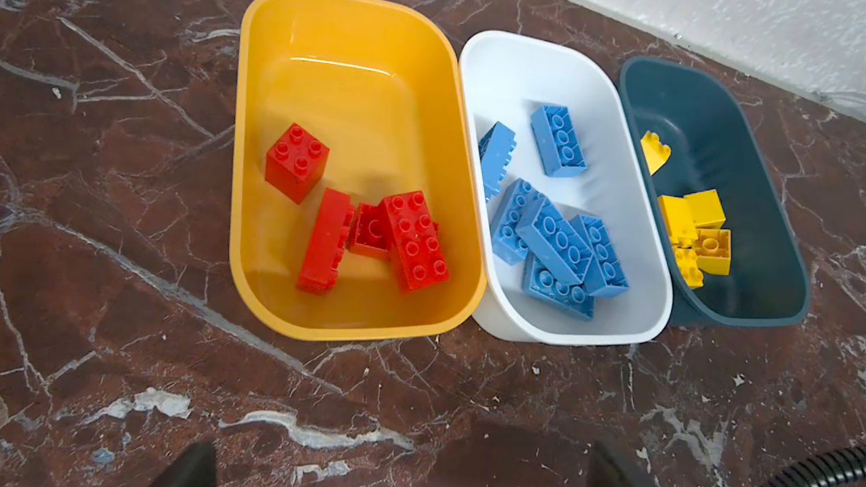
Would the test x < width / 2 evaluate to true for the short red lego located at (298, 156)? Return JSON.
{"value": "yes"}
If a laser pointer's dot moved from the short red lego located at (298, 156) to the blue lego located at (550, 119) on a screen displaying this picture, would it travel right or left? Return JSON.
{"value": "right"}
